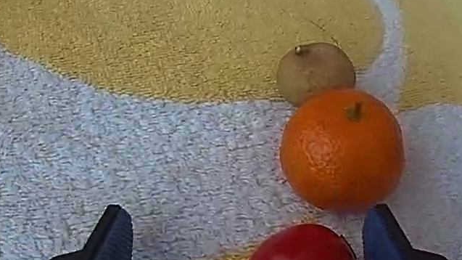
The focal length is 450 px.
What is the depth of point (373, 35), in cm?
20.4
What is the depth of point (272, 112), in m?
0.168
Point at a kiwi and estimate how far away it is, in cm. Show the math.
Pixel: (311, 68)
Edge pixels: (277, 82), (349, 58)
Span in the image = √((349 − 277)² + (82 − 58)²) = 76 px
Actual span ≈ 2.8 cm
Distance from the camera = focal length × actual span / span in the image = 450 × 2.8 / 76 = 16.6 cm
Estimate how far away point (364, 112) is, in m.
0.131
